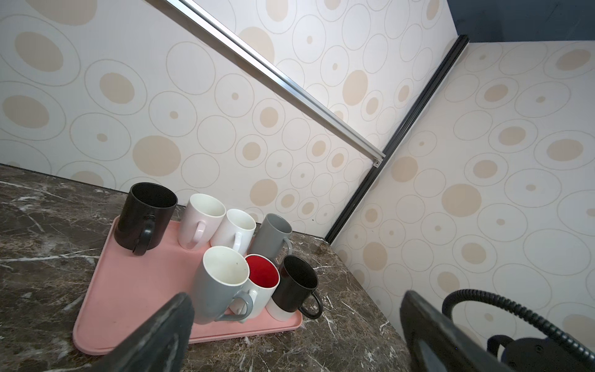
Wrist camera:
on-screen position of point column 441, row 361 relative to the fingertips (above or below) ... below
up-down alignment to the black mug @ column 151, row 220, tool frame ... down by 13 cm
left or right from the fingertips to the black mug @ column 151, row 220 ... left
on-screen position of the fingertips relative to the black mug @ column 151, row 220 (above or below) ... below
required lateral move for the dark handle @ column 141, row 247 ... left
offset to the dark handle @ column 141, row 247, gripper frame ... left by 26 cm, down by 16 cm, forward by 21 cm
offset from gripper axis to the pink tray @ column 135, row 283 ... left by 26 cm, down by 20 cm
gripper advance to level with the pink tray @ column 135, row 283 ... 18 cm
